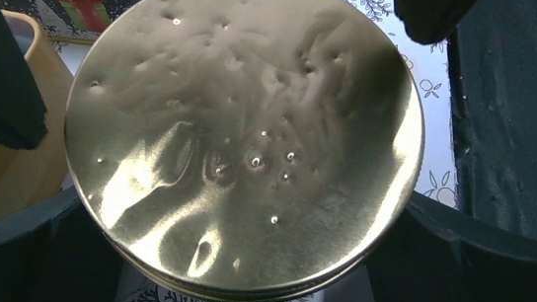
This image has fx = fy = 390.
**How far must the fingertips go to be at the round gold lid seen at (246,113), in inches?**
Around 2.6 inches.

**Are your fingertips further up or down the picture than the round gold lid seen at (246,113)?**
Down.

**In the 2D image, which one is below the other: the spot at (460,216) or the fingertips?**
The spot at (460,216).

